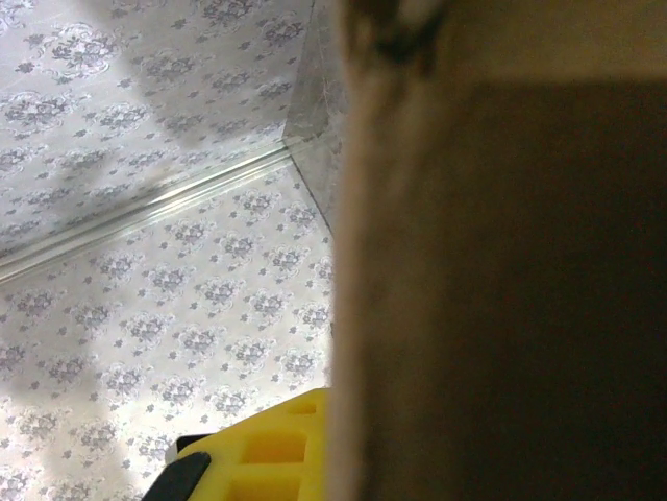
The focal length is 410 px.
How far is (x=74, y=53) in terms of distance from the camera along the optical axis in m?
0.34

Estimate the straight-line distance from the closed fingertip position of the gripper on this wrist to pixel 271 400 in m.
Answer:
0.65

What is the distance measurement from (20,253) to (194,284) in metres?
0.26

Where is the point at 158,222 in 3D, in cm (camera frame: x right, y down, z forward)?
(-30.5, -4.9, 70.3)

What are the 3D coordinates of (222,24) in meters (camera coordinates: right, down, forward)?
(-0.110, -0.221, 0.394)

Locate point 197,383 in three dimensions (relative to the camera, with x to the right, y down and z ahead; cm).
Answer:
(-22.8, 22.0, 67.2)

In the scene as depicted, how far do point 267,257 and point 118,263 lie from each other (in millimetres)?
248

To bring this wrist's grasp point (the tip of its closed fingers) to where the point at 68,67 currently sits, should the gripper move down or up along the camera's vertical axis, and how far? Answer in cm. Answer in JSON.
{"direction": "up", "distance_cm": 19.4}

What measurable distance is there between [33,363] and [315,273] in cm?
46.8

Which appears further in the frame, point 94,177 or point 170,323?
point 170,323

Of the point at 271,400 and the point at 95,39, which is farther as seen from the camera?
the point at 271,400

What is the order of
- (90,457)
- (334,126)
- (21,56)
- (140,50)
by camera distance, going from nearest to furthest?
(21,56), (140,50), (334,126), (90,457)

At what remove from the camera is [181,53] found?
0.40 metres

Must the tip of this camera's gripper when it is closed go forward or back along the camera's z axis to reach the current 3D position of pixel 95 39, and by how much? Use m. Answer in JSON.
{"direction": "forward", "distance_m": 0.242}

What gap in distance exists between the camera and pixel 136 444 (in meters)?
0.64

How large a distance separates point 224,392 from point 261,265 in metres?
0.22

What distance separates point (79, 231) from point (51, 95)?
1.107ft

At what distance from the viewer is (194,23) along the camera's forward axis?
1.223 feet

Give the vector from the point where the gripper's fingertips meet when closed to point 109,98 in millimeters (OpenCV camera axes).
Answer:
(-230, -190, 317)

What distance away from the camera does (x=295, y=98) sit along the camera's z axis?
23.39 inches

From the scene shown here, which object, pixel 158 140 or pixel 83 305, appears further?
pixel 83 305

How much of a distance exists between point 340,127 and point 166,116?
212 millimetres

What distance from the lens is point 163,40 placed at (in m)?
0.37

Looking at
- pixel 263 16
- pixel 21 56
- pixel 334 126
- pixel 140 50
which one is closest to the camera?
pixel 21 56

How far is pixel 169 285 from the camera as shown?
27.15 inches

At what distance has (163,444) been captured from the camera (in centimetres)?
64.4

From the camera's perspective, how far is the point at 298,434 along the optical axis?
71mm
